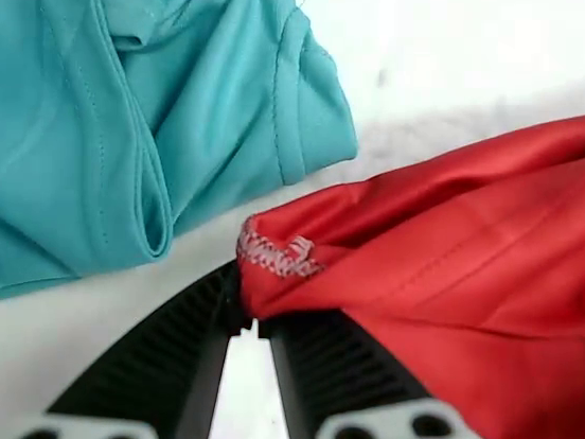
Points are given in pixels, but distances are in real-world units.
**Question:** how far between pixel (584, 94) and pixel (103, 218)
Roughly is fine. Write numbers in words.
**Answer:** Sixteen centimetres.

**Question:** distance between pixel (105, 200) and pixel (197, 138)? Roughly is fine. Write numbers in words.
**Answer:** Three centimetres.

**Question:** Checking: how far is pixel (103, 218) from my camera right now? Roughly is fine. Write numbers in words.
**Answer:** Thirteen centimetres.

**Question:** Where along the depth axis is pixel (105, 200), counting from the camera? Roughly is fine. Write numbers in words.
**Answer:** Fourteen centimetres.

